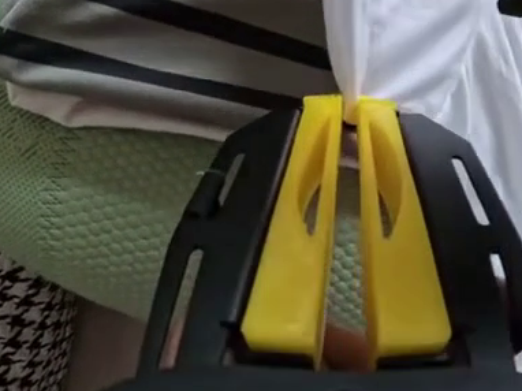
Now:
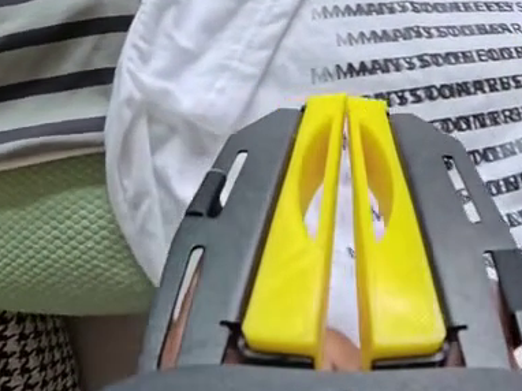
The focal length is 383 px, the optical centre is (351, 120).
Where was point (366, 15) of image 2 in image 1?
out of view
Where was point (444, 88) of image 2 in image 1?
out of view
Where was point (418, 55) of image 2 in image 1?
out of view
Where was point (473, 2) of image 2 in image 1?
out of view
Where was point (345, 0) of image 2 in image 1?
out of view
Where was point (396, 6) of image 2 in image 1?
out of view
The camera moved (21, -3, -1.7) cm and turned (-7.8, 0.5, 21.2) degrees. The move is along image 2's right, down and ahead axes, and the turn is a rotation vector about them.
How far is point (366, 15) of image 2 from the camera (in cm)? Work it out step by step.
Same point in image 1: out of view, so can't triangulate
Estimated depth ≈ 30.4 cm
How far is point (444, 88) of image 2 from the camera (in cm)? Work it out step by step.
Same point in image 1: out of view, so can't triangulate
Estimated depth ≈ 28.9 cm
